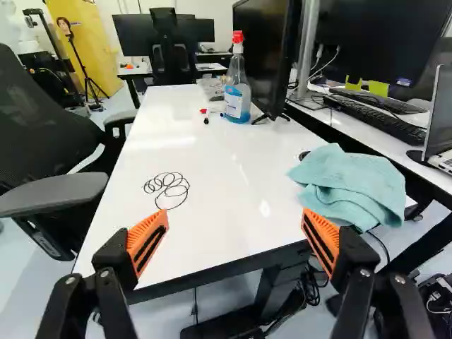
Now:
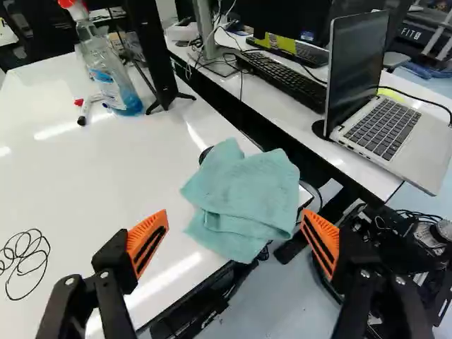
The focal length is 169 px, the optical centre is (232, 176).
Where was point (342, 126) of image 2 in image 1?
[439, 156]
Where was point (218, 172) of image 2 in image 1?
[329, 160]
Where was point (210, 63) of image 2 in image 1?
[299, 100]
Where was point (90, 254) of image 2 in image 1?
[219, 195]
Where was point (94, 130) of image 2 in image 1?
[215, 127]
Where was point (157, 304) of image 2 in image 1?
[278, 240]
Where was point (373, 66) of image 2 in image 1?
out of view
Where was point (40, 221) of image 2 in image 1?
[181, 169]
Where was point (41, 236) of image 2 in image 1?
[182, 178]
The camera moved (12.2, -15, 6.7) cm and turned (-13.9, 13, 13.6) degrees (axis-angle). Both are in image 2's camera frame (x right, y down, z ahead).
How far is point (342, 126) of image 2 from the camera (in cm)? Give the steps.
Same point in image 1: (439, 156)
Lens distortion: too large to triangulate
Depth by eye ≈ 41.1 cm
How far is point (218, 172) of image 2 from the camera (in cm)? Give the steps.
Same point in image 1: (329, 160)
Lens distortion: small
With the camera's turn undone = (329, 160) rotated by (13.9, -13, -13.6) degrees = (277, 103)
Parallax in y = 103 - 172 = -69 px
Pixels from centre = 103 - 176 = -73 px
Depth = (focal length · move down - pixels from centre · move ahead) / parallax = (169 · (-15) - (-73) · 6.7) / (-69) = (-2535 - (-489.1)) / (-69) = -2045.9 / (-69) = 29.7 cm
